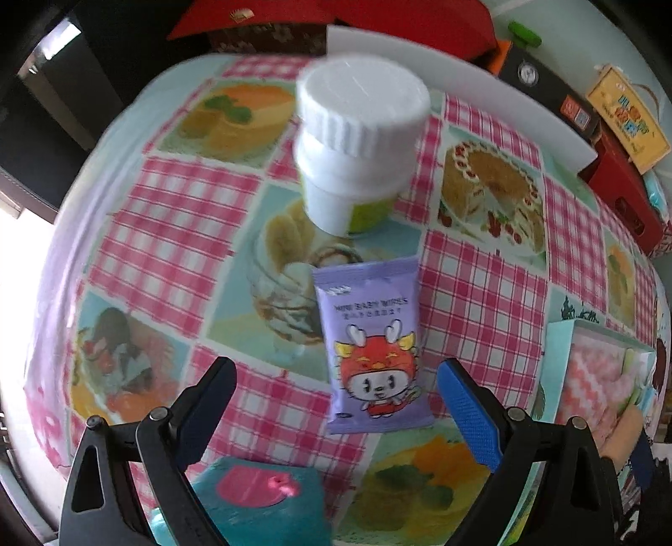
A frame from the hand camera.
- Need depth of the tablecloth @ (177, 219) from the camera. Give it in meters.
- Maybe 0.156 meters.
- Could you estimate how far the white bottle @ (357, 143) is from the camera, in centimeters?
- Depth: 7.6 centimeters.
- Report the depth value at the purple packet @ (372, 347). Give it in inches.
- Looks like 5.3 inches.
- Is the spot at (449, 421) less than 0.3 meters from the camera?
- yes
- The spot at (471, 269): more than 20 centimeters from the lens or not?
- no
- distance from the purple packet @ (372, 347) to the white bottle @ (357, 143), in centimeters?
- I'd say 9.9 centimeters.
